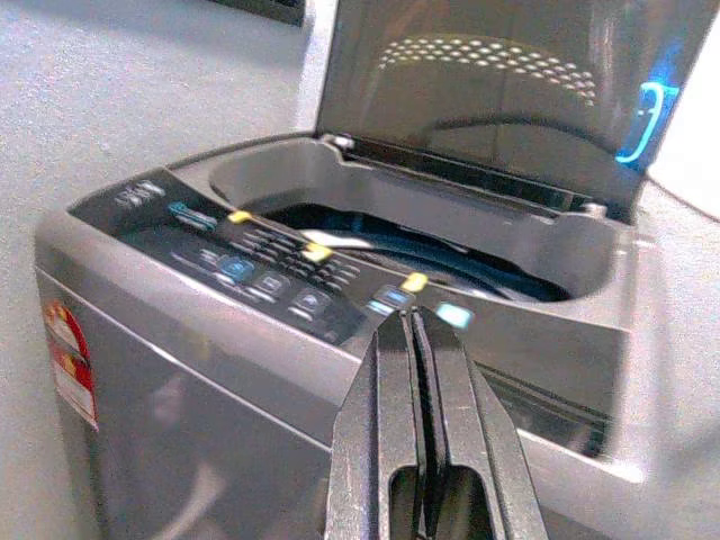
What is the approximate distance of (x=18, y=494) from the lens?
582 millimetres

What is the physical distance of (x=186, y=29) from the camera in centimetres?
58.4

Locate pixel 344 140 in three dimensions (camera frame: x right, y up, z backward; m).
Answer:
(-0.021, 0.165, -0.615)

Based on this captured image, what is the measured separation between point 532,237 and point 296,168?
0.994 ft

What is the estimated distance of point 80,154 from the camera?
1.686 ft

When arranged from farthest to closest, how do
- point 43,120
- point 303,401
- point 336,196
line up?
1. point 336,196
2. point 43,120
3. point 303,401

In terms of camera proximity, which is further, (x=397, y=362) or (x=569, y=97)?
(x=569, y=97)

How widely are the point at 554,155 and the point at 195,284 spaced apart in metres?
0.431

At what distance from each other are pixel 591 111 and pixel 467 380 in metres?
0.510

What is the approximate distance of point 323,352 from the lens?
23.4cm

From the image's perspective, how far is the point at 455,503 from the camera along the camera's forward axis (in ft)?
0.222

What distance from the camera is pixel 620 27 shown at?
460 millimetres

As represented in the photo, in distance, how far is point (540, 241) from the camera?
0.518 metres

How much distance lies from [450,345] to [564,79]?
19.96 inches

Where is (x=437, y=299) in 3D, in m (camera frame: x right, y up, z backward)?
(0.041, -0.020, -0.245)

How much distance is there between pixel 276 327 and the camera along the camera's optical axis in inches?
9.80

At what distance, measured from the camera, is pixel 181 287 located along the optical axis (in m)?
0.276

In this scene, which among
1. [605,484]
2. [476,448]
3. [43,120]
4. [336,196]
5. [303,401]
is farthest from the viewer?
[336,196]

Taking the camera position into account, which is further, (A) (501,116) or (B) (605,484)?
(A) (501,116)

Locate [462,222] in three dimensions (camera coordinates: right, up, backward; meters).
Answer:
(0.127, 0.049, -0.562)

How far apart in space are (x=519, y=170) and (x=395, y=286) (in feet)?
1.119

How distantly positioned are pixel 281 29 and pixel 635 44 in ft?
1.685

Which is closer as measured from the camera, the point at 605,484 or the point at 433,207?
the point at 605,484
